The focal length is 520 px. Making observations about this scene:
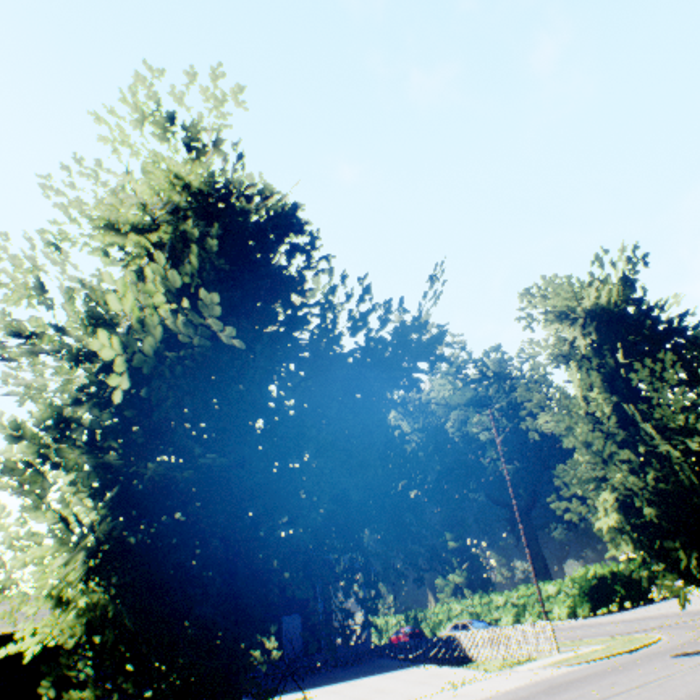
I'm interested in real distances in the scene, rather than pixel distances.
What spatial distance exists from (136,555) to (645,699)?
1159 centimetres

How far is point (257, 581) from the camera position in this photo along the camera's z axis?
4.02 metres

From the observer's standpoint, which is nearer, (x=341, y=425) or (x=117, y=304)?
(x=117, y=304)

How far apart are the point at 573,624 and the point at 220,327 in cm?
3812

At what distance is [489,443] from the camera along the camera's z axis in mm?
66484

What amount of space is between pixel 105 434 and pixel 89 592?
1.09 metres

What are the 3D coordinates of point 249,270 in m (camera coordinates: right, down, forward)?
(-0.89, -0.72, 4.87)

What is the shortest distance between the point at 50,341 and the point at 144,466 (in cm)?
130

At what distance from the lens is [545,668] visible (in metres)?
16.9

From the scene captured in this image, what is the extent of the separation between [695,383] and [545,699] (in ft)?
33.0

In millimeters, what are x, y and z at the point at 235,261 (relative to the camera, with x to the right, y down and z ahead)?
(-978, -769, 4656)

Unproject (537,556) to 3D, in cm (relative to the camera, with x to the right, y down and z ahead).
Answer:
(2725, 3007, 7222)

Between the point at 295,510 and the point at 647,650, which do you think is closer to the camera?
the point at 295,510

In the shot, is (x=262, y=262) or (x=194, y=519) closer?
(x=194, y=519)

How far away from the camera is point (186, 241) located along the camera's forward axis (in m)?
5.01

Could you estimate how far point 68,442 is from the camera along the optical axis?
144 inches

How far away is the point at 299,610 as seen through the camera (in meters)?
31.3

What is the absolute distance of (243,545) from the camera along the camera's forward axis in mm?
3993

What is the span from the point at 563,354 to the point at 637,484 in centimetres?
212

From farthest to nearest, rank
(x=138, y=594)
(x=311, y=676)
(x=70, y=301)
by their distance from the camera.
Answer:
1. (x=311, y=676)
2. (x=70, y=301)
3. (x=138, y=594)

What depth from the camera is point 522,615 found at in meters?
41.7

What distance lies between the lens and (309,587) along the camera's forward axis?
415cm

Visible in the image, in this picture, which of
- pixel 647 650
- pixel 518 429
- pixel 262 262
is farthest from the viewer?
pixel 518 429
